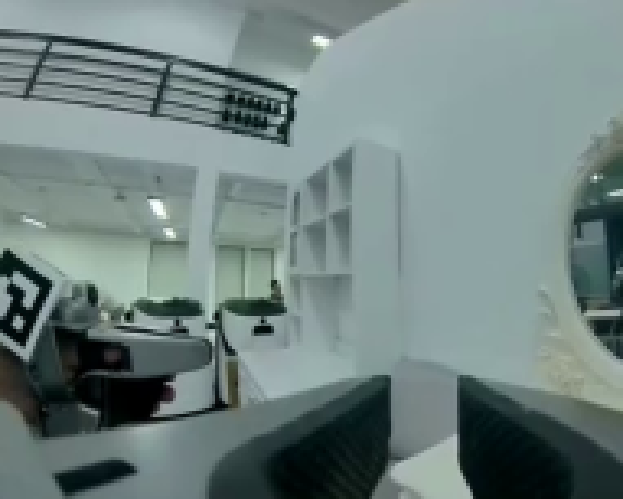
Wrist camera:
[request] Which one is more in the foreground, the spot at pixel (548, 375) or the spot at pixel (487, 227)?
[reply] The spot at pixel (548, 375)
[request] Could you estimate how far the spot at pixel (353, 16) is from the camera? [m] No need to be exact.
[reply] 3.8 m
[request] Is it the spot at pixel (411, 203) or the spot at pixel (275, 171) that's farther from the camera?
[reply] The spot at pixel (275, 171)
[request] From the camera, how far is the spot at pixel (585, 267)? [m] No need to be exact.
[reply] 0.6 m
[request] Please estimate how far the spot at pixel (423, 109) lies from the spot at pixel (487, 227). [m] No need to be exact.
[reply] 0.7 m
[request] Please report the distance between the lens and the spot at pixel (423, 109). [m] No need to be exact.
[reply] 1.3 m
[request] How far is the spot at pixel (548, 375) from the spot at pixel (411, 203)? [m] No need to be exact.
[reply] 0.9 m
